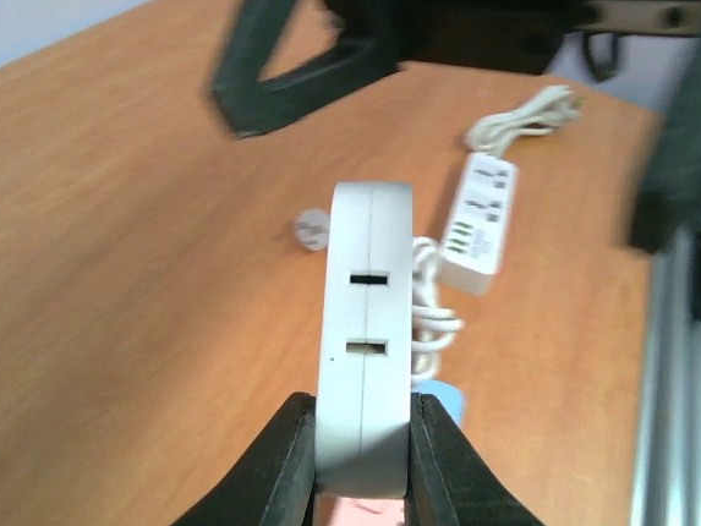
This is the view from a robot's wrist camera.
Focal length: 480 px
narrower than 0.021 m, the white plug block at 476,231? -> nope
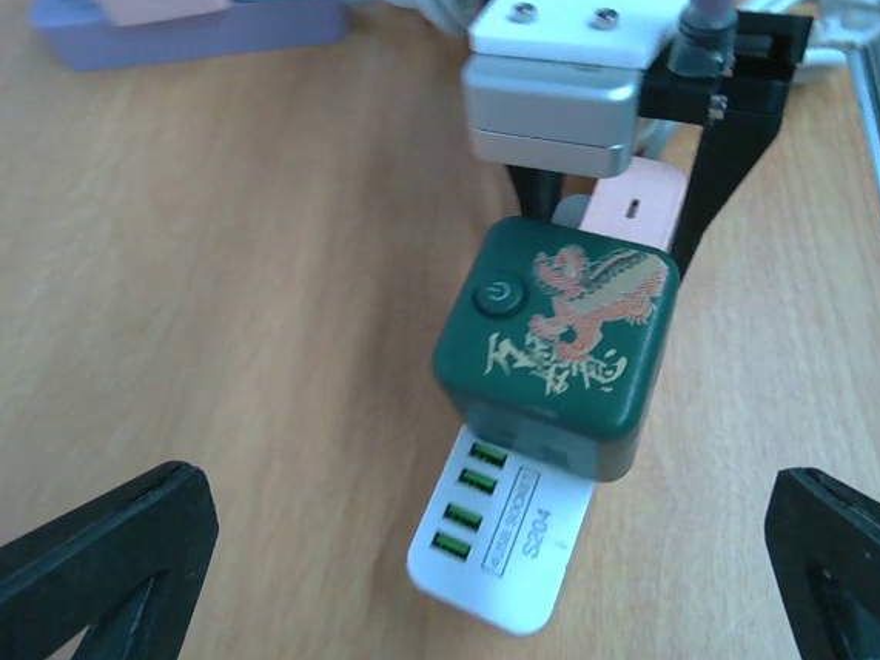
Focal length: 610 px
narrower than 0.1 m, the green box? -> yep
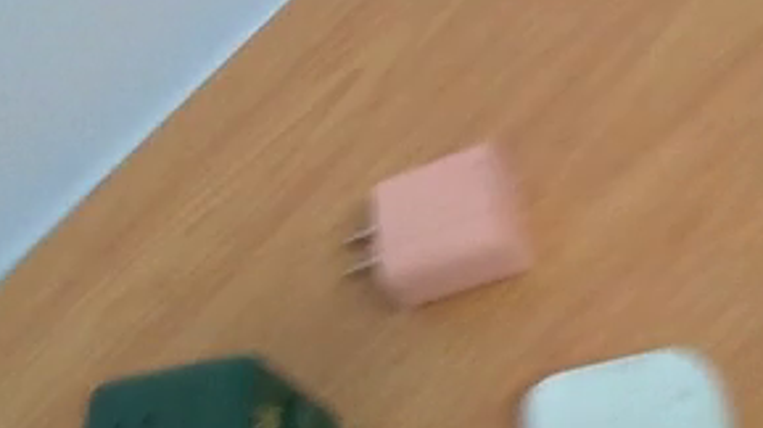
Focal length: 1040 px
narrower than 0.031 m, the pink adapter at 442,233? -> nope
